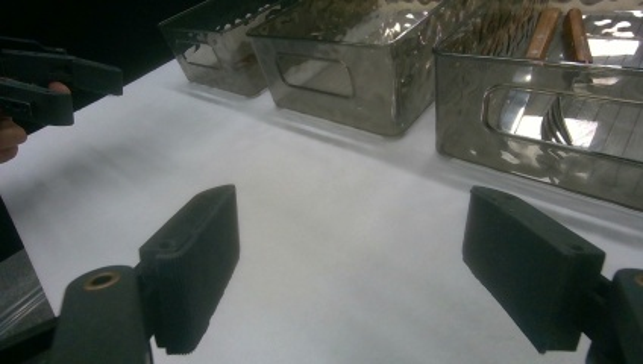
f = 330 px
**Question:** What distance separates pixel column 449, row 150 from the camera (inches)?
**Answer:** Depth: 8.9 in.

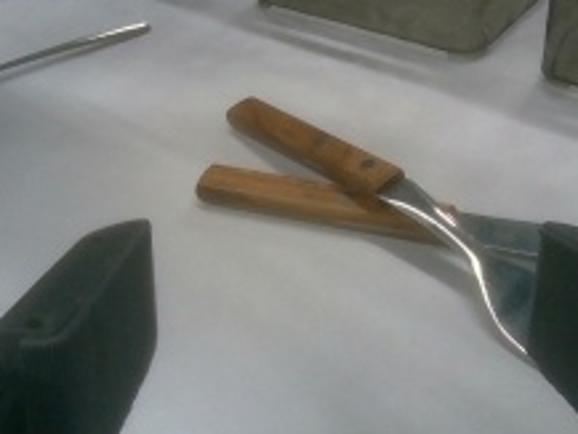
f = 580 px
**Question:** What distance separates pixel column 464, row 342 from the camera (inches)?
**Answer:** Depth: 6.6 in.

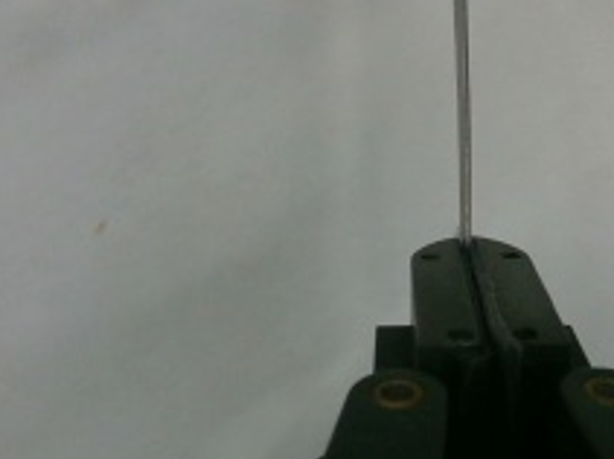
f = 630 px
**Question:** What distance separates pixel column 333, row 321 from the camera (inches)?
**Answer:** Depth: 5.5 in.

